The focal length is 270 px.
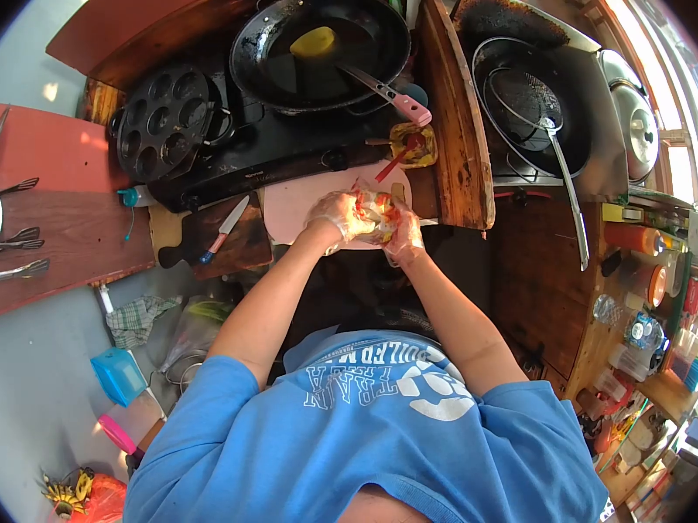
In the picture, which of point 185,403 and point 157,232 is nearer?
point 185,403

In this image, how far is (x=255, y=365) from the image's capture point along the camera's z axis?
0.340 metres

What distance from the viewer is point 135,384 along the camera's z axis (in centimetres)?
48.4

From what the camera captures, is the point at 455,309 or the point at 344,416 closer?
the point at 344,416

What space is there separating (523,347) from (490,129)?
90.7 cm

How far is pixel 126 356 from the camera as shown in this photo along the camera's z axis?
483 millimetres

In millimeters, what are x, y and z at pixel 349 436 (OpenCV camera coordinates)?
(2, 161, 210)

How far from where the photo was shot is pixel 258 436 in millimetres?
201

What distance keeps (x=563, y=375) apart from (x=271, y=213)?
107.3 cm

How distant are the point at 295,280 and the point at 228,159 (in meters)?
0.336

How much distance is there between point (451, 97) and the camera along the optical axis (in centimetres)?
37.7

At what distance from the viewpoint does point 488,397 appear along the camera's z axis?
270mm

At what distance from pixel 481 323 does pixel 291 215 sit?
461mm

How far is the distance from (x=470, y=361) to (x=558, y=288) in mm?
671

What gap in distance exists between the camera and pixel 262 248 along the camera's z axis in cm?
61.3

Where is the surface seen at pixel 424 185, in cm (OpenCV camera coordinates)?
(17.6, -17.9, 59.4)

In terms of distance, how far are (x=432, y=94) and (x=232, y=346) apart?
0.579 meters

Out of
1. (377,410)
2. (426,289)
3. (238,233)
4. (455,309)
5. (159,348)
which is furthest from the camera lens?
(159,348)

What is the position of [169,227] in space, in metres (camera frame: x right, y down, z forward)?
(-0.491, -0.096, 0.613)

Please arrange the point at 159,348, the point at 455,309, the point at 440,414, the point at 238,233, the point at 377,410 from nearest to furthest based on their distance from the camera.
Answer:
the point at 440,414, the point at 377,410, the point at 455,309, the point at 238,233, the point at 159,348

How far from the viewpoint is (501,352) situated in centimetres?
34.6

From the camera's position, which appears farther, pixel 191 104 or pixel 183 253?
pixel 183 253

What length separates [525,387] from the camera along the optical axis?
24.8 cm
